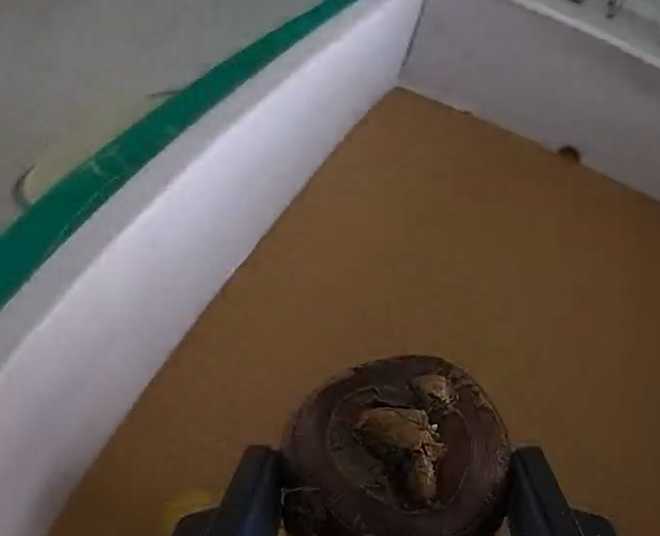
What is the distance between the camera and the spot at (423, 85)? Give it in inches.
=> 17.1
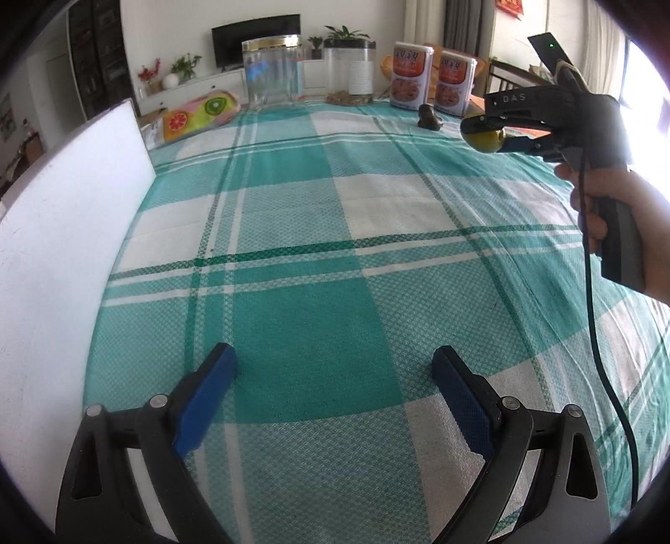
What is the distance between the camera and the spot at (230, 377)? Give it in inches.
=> 4.0
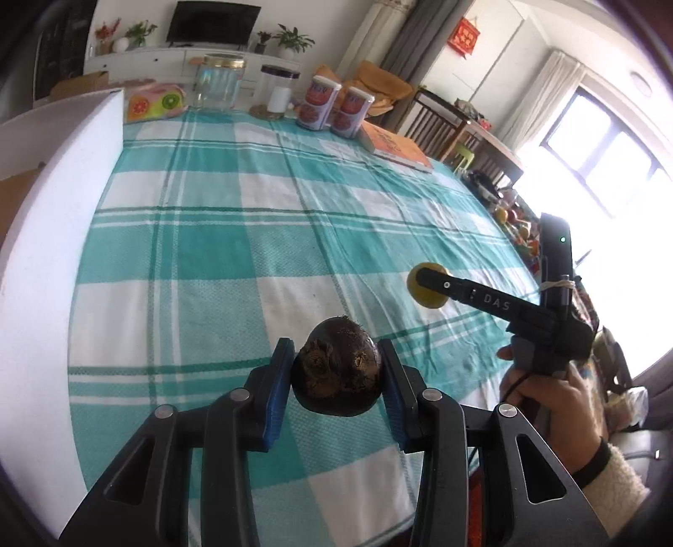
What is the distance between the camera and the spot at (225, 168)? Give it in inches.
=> 12.2
